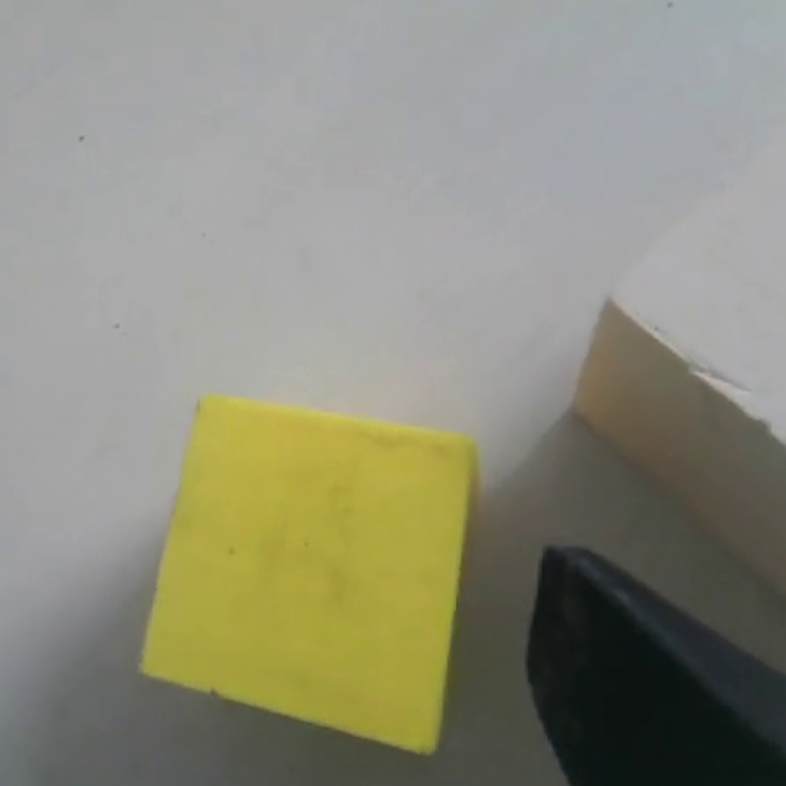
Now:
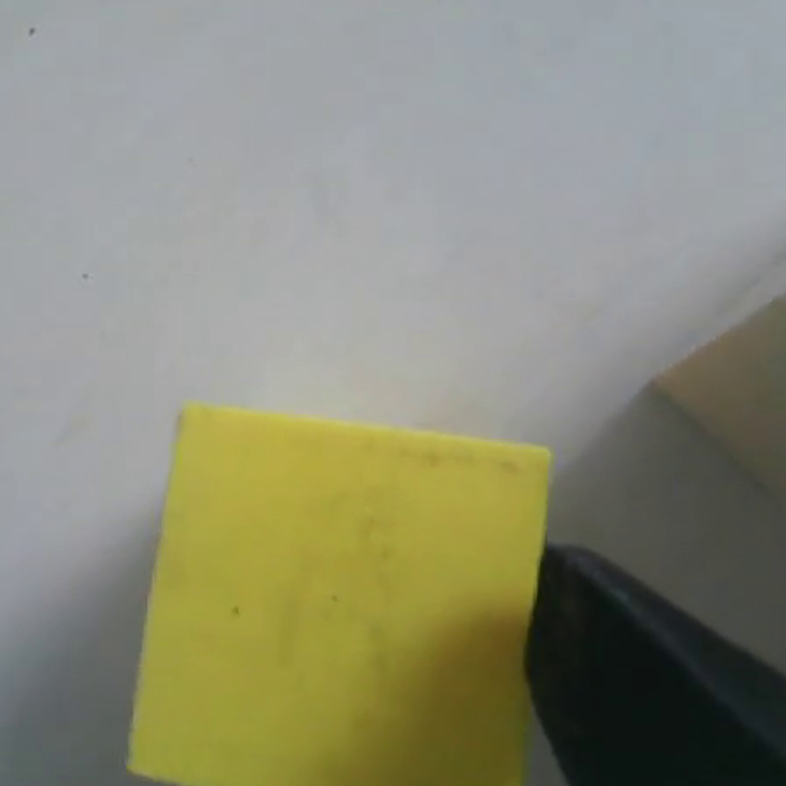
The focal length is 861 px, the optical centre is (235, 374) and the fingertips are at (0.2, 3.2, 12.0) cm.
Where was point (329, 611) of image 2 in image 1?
[302, 554]
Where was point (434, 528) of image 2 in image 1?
[385, 494]
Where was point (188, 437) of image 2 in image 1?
[203, 420]
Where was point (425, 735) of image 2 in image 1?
[371, 650]
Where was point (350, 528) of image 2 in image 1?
[320, 492]
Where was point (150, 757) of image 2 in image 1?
[159, 661]
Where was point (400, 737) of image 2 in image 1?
[352, 651]
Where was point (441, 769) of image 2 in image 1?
[382, 676]
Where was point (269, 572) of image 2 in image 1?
[258, 523]
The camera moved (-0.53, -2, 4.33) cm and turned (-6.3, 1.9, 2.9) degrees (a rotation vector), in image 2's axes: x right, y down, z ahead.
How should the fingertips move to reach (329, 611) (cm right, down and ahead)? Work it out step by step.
In image 1: (302, 554)
Lens distortion: small
Without the rotation = (302, 554) rotated by (6.3, -1.9, -2.9) degrees = (279, 454)
Parallax in y = 454 - 611 = -157 px
Pixels from centre = 454 - 374 = 80 px
Depth = (focal length * move down - pixels from centre * move ahead) / parallax = (861 * (-2) - 80 * 4.33) / (-157) = (-1722 - 346.4) / (-157) = -2068.4 / (-157) = 13.2 cm
Right of the camera = (x - centre x) * depth / focal length = (329 - 235) * 13.2 / 861 = 1.4 cm
Down from the camera = (y - centre y) * depth / focal length = (611 - 374) * 13.2 / 861 = 3.6 cm
From the fingertips = (right, down, depth) - fingertips = (1.4, 3.6, 13.2) - (0.2, 3.2, 12.0) = (1.2, 0.4, 1.2) cm
Is that point where the fingertips would close? maybe
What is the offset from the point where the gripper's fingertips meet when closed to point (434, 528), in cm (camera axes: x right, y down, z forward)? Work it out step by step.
In image 1: (385, 494)
Lens distortion: small
Without the rotation = (385, 494) rotated by (6.3, -1.9, -2.9) degrees = (358, 391)
Parallax in y = 391 - 528 = -137 px
Pixels from centre = 391 - 374 = 17 px
Depth = (focal length * move down - pixels from centre * move ahead) / parallax = (861 * (-2) - 17 * 4.33) / (-137) = (-1722 - 73.61) / (-137) = -1795.61 / (-137) = 13.1 cm
Right of the camera = (x - centre x) * depth / focal length = (434 - 235) * 13.1 / 861 = 3.0 cm
Down from the camera = (y - centre y) * depth / focal length = (528 - 374) * 13.1 / 861 = 2.3 cm
From the fingertips = (right, down, depth) - fingertips = (3.0, 2.3, 13.1) - (0.2, 3.2, 12.0) = (2.8, -0.9, 1.1) cm
Is that point where the fingertips would close? maybe
